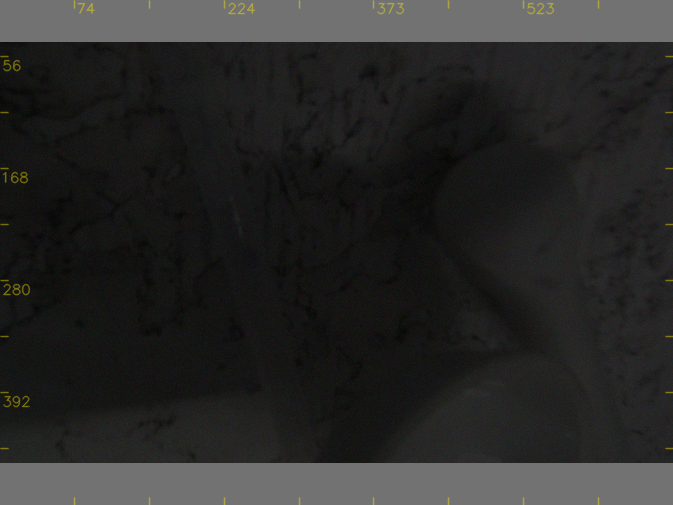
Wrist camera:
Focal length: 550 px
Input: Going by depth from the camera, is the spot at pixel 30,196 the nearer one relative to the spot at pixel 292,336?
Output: yes
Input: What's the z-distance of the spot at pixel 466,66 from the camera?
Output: 4.0 inches
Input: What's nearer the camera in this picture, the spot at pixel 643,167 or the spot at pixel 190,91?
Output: the spot at pixel 190,91
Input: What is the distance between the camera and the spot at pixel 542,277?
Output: 3.9 inches
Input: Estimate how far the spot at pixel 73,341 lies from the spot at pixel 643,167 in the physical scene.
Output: 4.9 inches
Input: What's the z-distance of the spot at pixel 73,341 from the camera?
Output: 3.9 inches
